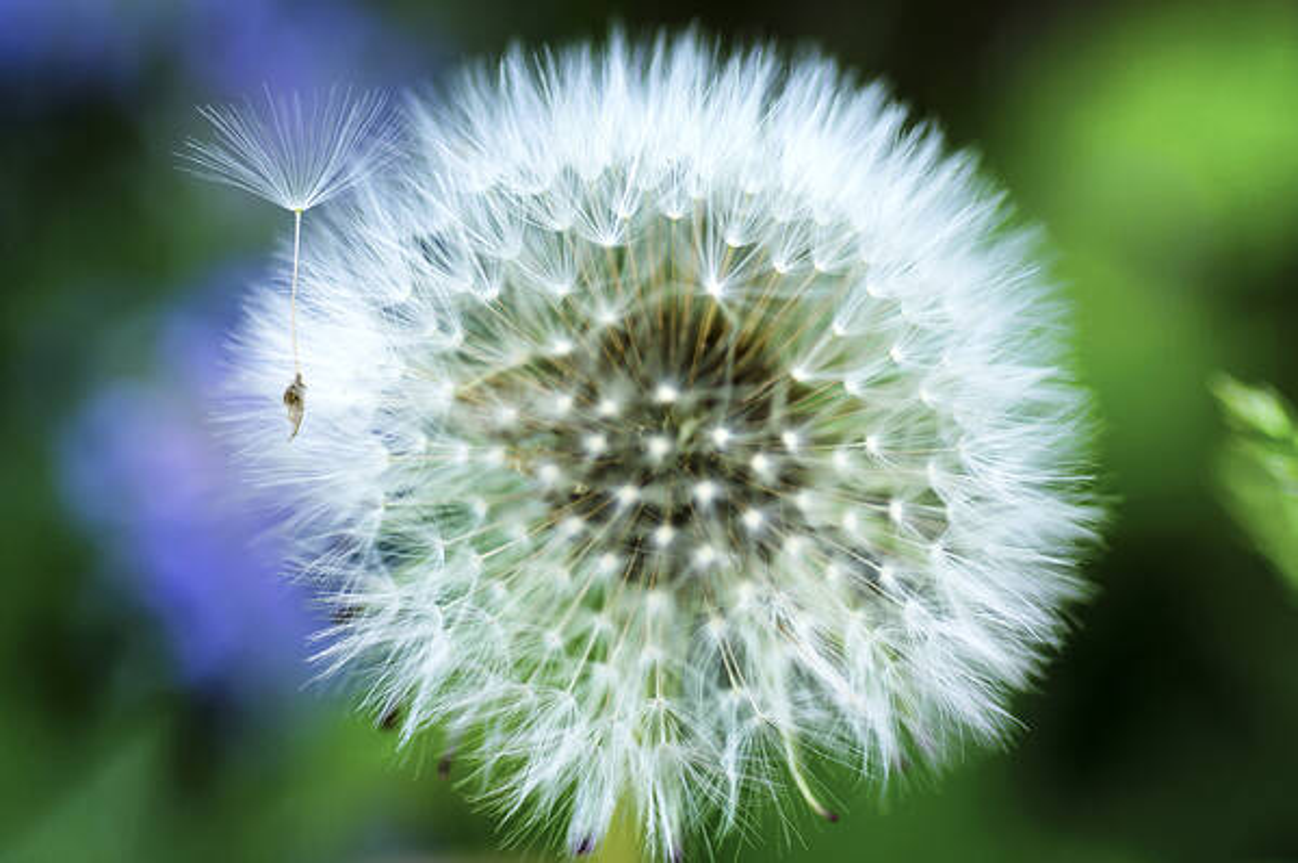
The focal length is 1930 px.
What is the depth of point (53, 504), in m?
0.105
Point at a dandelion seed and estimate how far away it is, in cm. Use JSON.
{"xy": [293, 168], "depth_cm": 8.6}
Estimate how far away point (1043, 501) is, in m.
0.086
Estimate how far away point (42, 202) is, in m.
0.113
